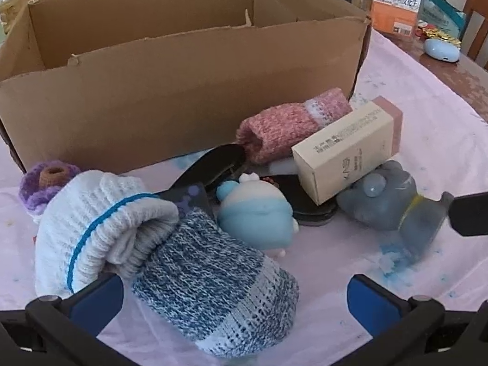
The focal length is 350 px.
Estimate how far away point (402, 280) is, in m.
0.205
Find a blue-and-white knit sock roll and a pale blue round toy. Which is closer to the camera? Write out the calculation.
Blue-and-white knit sock roll: at (212, 287), depth ≈ 15.3 cm
Pale blue round toy: at (255, 216), depth ≈ 18.9 cm
Compare the depths: 15.3 < 18.9
Closer: blue-and-white knit sock roll
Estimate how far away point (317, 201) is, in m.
0.223
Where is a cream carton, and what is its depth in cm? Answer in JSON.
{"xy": [346, 156], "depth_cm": 20.5}
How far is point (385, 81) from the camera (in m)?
0.367
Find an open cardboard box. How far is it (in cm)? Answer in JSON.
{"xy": [165, 101], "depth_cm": 22.7}
